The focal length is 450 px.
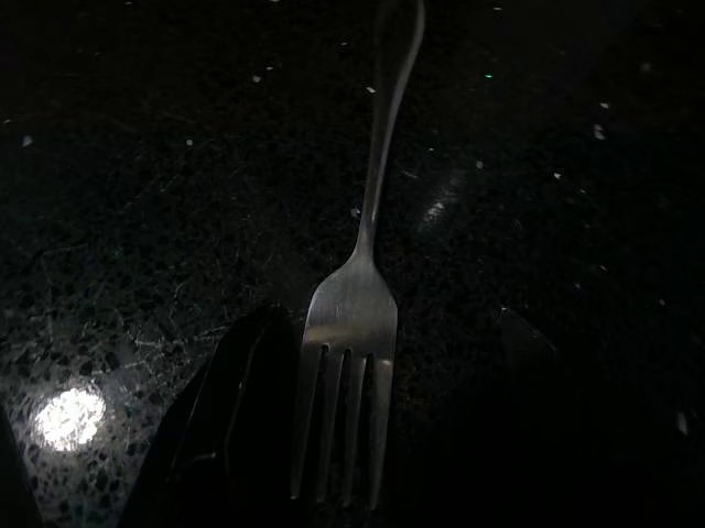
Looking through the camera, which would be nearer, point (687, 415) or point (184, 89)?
point (687, 415)

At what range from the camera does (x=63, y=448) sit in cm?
9.5

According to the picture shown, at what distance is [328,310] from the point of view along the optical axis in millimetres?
104

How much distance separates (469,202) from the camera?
0.412 ft

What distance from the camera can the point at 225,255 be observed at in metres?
0.117

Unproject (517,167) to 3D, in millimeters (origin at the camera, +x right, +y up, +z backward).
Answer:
(49, 27, -131)

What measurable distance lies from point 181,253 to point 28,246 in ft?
0.128

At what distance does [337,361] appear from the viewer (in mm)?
100

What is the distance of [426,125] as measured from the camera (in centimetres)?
13.5

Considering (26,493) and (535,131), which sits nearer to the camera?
(26,493)

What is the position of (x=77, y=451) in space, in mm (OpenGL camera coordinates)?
(-58, -41, -95)

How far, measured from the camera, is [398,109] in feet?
0.448

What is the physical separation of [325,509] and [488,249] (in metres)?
0.075

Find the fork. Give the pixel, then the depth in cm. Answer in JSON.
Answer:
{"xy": [349, 329], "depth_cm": 10.2}

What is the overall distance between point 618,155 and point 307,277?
0.103 meters

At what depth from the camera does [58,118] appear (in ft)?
0.434

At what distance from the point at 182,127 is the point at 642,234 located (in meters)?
0.137
